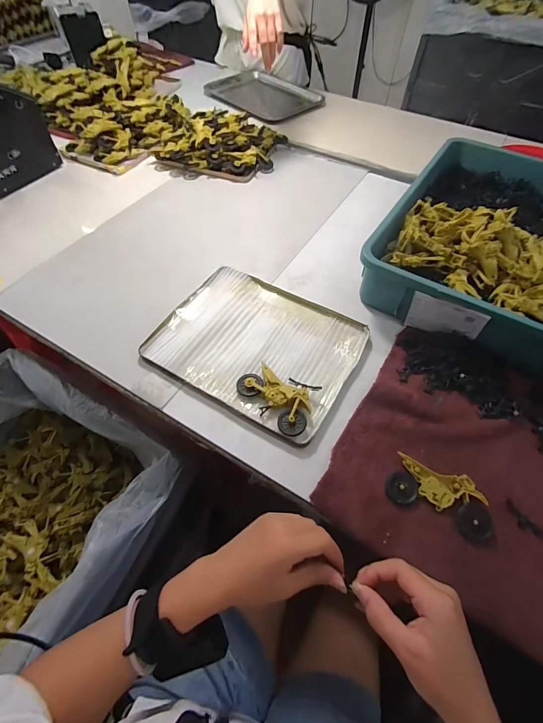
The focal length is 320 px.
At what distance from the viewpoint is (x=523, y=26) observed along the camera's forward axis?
82.4 centimetres

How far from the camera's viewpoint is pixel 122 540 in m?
0.45

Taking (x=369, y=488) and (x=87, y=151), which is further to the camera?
(x=87, y=151)

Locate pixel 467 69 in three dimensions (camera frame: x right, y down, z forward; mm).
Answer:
(570, -848, 943)

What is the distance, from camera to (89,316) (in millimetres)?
571

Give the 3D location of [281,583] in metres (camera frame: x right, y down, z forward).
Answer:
(0.009, 0.198, 0.290)

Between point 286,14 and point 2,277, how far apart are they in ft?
3.78

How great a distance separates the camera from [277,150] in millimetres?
870

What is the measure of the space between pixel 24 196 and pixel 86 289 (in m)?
0.37

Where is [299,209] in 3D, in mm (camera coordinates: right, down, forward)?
(63, -344, 735)

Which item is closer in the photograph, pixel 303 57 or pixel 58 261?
pixel 58 261

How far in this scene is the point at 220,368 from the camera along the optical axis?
1.624 feet

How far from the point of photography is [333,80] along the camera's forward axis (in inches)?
82.66

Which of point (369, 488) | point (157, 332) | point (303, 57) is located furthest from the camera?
point (303, 57)

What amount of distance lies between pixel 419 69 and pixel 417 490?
4.078 ft

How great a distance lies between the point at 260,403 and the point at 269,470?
3.59 inches

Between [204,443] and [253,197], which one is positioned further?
[253,197]

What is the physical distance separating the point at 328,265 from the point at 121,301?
398mm

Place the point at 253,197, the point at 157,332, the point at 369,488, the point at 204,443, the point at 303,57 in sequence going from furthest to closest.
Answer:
the point at 303,57
the point at 253,197
the point at 157,332
the point at 204,443
the point at 369,488

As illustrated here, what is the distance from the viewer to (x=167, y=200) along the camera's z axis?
29.27 inches

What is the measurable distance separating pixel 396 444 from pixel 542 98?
1.15 meters

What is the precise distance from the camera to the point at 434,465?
422 mm

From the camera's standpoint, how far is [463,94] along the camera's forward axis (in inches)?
38.85
